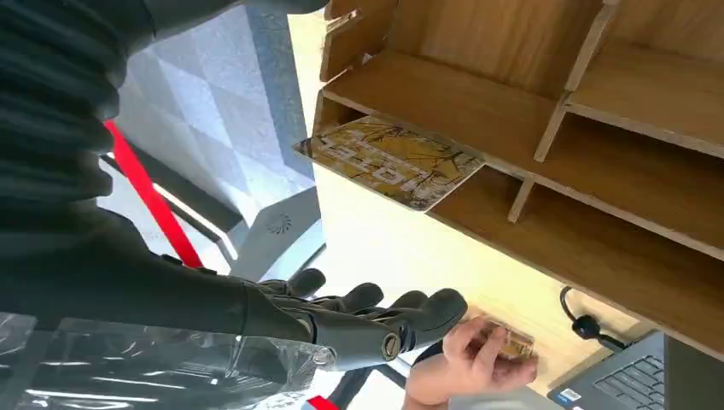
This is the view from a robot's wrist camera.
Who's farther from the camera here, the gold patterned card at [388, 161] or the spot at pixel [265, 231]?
The spot at pixel [265, 231], I'd say.
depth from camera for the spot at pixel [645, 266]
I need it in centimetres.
The spot at pixel [645, 266] sits about 13.7 cm away.
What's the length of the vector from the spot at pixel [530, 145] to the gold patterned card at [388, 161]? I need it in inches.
Around 2.3 in.
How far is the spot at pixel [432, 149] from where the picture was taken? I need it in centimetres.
Roughly 14.3 cm from the viewpoint.
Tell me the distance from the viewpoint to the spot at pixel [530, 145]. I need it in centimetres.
It's roughly 14.1 cm from the lens.
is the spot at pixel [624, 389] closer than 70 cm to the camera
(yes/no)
Yes
